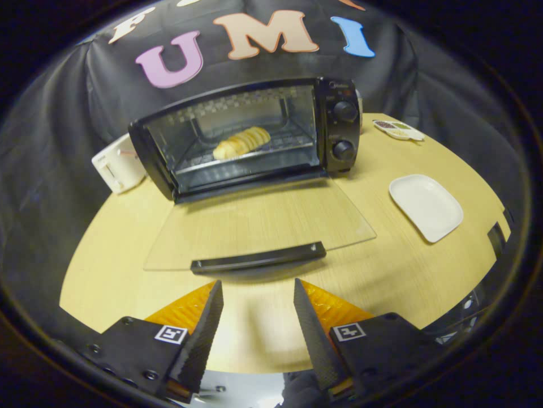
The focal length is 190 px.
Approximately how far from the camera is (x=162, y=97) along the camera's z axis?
21.11 inches

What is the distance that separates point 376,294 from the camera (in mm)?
161

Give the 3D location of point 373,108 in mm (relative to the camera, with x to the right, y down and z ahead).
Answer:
(476, -508, 652)

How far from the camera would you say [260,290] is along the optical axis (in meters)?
0.19

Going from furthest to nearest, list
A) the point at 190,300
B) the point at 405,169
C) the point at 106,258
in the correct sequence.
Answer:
the point at 405,169 > the point at 106,258 > the point at 190,300

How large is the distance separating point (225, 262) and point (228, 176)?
19.3cm

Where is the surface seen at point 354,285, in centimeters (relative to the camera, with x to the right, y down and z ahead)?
(9.6, 10.4, 17.7)

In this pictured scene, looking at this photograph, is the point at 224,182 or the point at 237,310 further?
the point at 224,182

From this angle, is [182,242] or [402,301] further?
[182,242]

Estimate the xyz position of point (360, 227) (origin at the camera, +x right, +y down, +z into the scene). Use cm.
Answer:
(12.6, 3.7, 23.9)

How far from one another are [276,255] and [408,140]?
1.879 ft

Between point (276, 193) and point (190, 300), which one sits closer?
point (190, 300)

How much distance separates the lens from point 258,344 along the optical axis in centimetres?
13.8

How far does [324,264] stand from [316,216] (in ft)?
0.28

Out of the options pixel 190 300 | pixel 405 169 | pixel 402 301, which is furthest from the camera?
pixel 405 169

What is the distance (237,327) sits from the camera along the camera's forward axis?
0.514 feet

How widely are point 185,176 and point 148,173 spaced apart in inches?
2.78

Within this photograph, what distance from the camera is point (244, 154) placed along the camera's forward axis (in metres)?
0.28

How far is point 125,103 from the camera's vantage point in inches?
19.66

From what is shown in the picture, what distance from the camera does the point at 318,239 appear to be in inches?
9.26

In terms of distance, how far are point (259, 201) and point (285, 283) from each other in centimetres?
15.8

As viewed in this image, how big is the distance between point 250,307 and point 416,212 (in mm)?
291

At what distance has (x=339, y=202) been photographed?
28.2 cm
